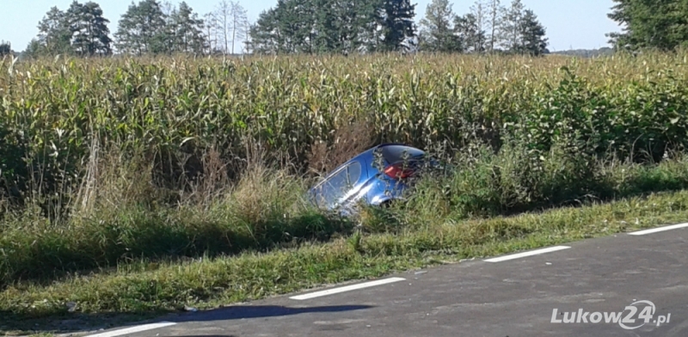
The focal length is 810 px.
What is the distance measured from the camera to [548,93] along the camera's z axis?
48.1 feet

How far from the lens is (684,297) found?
272 inches

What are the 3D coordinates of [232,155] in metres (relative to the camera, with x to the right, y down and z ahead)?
(-1.80, -0.21, 12.99)

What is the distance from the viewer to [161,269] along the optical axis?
8.38 metres

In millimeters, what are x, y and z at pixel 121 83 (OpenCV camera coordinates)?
(-3784, -1442, 13719)

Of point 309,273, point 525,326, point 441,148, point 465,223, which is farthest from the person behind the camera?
point 441,148

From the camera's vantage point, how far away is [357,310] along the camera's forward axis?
6828 mm

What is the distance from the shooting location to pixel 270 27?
126ft

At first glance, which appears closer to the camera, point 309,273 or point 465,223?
point 309,273

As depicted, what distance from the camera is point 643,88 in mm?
16453

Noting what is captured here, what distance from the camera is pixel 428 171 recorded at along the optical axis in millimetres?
11695

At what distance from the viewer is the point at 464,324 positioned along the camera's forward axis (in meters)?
6.31

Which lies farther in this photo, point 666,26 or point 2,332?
point 666,26

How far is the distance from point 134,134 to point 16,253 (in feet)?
13.5

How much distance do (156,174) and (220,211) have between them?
241 centimetres

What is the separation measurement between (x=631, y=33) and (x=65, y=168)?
45.7 metres

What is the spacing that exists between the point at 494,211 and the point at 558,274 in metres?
3.74

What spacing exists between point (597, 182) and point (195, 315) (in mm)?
7991

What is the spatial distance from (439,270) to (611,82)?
11468mm

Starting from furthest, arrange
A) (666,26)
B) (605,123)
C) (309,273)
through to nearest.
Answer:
(666,26) → (605,123) → (309,273)

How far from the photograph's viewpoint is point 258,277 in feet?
26.3

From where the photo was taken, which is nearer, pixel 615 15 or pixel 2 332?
pixel 2 332

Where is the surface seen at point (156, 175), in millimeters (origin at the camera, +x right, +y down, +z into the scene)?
(-2788, 109, 12016)
